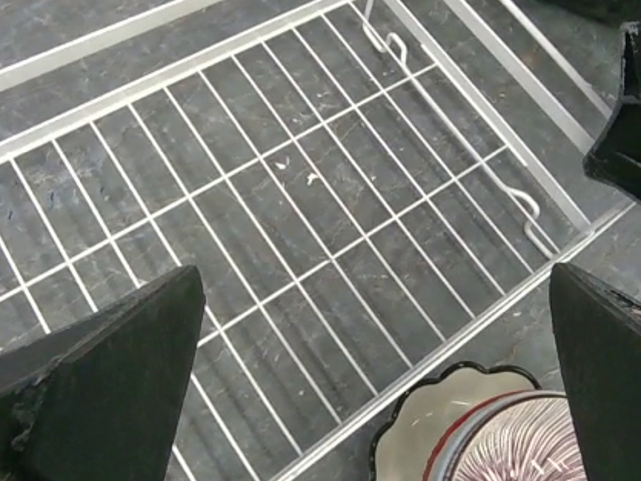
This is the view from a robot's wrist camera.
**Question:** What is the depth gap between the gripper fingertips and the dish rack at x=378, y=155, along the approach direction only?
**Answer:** 244mm

